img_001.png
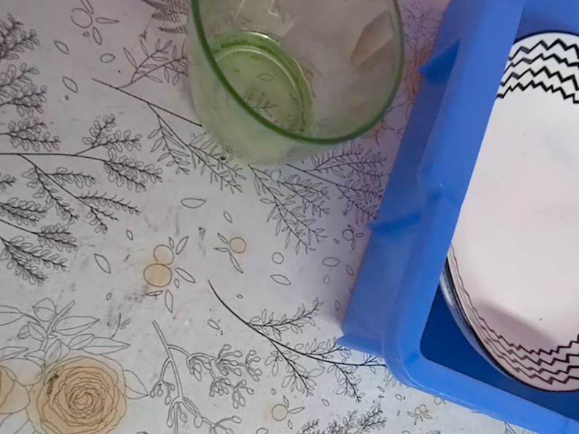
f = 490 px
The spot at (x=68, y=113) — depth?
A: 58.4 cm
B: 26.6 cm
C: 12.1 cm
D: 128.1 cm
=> B
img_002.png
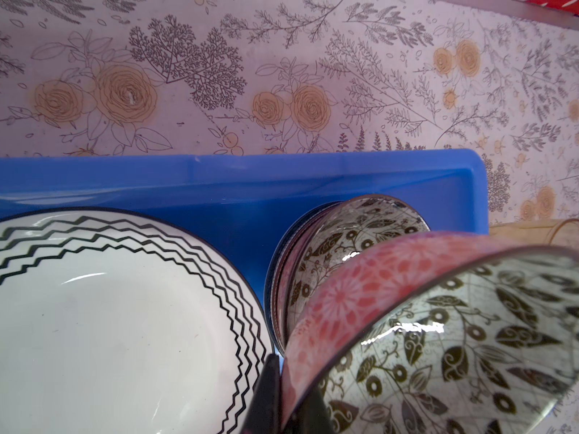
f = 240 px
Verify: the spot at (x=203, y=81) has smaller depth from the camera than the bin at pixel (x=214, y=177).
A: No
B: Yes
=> A
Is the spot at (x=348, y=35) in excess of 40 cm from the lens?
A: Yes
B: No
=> B
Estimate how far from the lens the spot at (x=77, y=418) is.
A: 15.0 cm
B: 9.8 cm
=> A
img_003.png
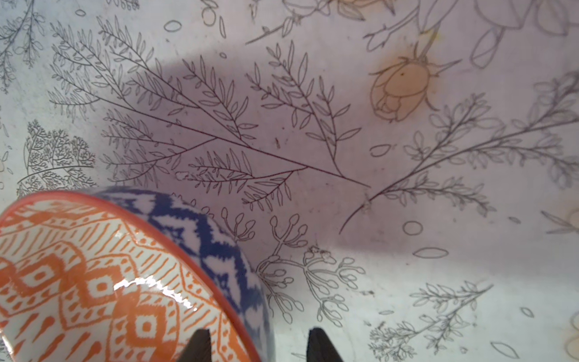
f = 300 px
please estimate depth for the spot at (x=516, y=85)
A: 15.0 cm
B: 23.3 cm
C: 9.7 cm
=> C
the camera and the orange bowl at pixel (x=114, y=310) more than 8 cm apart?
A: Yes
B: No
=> A
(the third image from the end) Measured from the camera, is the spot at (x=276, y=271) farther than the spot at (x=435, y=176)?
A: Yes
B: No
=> A
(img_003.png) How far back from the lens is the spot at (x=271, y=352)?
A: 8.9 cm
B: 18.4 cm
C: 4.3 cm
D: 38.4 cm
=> A
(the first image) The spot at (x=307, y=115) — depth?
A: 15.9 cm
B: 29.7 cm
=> B
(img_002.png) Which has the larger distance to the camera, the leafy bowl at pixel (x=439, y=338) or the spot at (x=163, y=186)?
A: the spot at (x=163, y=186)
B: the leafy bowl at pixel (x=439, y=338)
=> B
